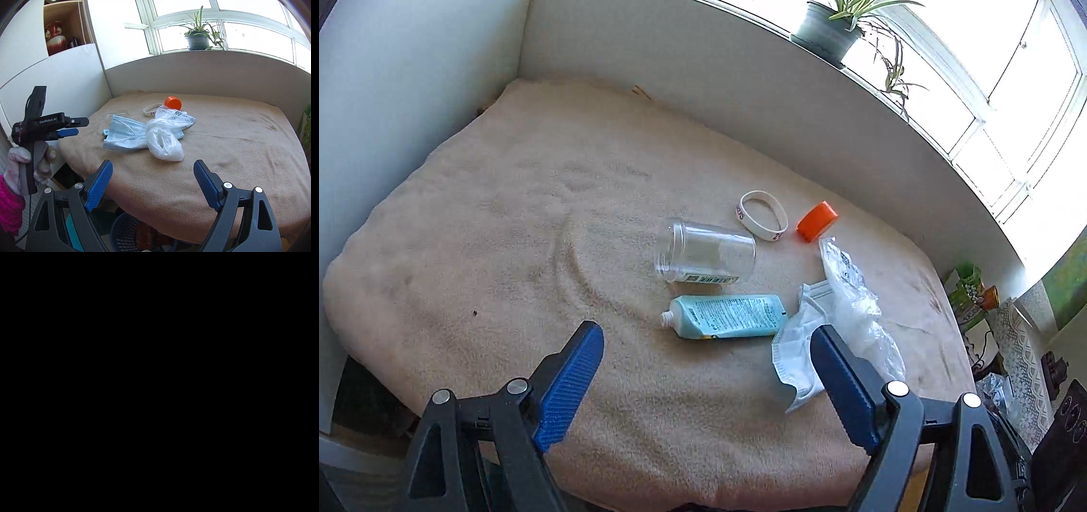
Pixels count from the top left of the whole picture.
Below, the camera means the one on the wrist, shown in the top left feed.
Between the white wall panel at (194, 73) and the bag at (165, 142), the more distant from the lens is the white wall panel.
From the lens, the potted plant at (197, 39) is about 47.4 cm away.
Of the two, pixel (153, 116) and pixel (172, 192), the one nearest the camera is pixel (172, 192).
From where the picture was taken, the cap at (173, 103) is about 32.7 cm away.
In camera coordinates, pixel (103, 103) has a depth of 68.4 cm.
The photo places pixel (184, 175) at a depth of 17.3 cm.
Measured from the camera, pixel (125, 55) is 74.6 cm away.
